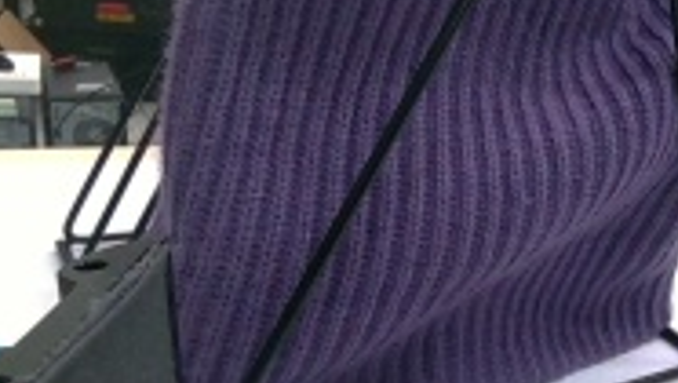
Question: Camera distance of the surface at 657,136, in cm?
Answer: Roughly 21.8 centimeters

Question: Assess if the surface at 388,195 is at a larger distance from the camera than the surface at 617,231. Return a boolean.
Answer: False

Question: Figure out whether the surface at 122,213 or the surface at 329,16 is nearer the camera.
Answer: The surface at 329,16

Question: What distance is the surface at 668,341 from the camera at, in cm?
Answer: Roughly 28.3 centimeters

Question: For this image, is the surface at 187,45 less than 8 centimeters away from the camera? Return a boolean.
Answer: False

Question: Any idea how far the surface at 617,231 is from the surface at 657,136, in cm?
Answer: Roughly 3.8 centimeters

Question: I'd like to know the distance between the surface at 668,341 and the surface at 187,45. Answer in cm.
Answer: Roughly 20.5 centimeters

